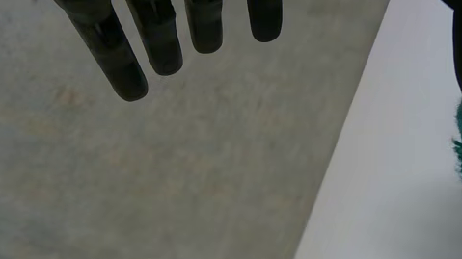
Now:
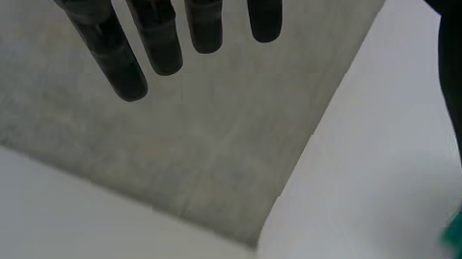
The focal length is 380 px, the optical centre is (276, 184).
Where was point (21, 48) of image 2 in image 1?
[5, 200]
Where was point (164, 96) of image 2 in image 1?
[150, 225]
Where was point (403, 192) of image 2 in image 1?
out of view
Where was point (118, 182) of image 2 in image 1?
out of view
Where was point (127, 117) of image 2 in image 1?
[114, 251]
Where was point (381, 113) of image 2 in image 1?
[365, 228]
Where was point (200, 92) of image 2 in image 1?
[185, 217]
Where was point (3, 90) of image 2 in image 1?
out of view
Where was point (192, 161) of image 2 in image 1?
out of view
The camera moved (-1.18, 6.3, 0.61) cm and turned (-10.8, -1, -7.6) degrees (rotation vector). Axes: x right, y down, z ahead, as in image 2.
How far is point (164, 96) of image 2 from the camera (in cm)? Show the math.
Match in image 1: (150, 225)
Lens distortion: small
Without the rotation = (150, 225) rotated by (10.8, 1, 7.6) degrees = (158, 137)
Shift in y = 137 - 96 = 41 px
Pixels from centre = 137 - 184 = -47 px
Depth = (focal length * move down - pixels from centre * move ahead) / shift = (380 * 6.3 - (-47) * 0.61) / 41 = (2394 - (-28.67)) / 41 = 2422.67 / 41 = 59.1 cm
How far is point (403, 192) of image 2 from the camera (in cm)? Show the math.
Match in image 1: out of view, so can't triangulate
Estimated depth ~ 32.6 cm
